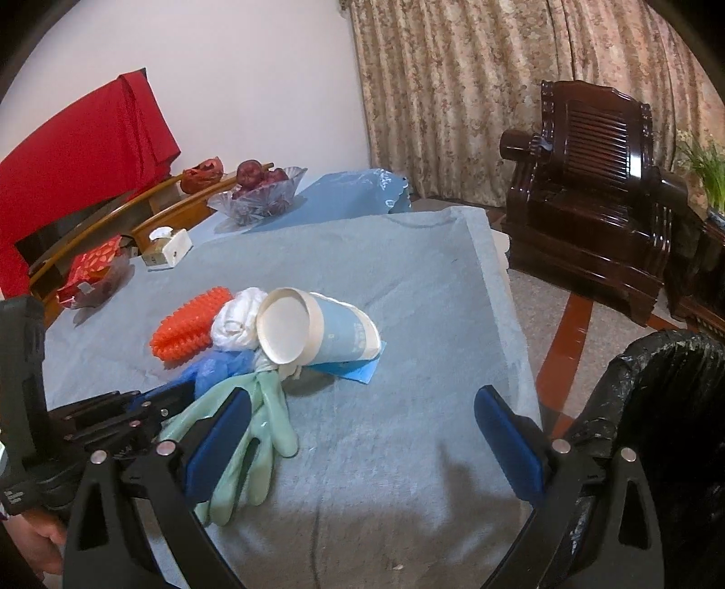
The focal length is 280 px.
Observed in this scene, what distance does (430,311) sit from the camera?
250 millimetres

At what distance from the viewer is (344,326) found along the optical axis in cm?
18.7

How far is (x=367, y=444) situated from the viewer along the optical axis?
163 millimetres

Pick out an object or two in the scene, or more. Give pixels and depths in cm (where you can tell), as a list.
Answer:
- dark wooden armchair [589, 181]
- tissue wad [236, 317]: 17.3 cm
- green glove [248, 436]
- blue glove [217, 367]: 16.7 cm
- black-lined bin [670, 407]
- paper cup [316, 326]: 16.9 cm

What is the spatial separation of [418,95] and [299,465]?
232.9cm

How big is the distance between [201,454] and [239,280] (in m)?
0.349

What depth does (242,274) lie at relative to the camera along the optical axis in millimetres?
387

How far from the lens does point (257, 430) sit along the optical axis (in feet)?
0.513

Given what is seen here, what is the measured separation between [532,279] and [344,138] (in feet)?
6.110

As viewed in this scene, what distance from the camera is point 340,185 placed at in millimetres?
759

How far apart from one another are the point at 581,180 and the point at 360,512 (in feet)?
5.553

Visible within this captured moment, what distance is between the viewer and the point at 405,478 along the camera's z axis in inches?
5.48

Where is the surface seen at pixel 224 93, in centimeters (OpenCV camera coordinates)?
(-87.6, -136.3, 119.6)

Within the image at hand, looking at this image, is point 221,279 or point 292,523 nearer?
point 292,523

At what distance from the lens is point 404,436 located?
162 mm

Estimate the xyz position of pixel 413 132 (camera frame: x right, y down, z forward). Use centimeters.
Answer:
(40.4, -140.2, 187.7)

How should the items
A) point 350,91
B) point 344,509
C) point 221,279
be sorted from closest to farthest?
1. point 344,509
2. point 221,279
3. point 350,91

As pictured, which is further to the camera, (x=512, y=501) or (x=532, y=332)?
(x=532, y=332)
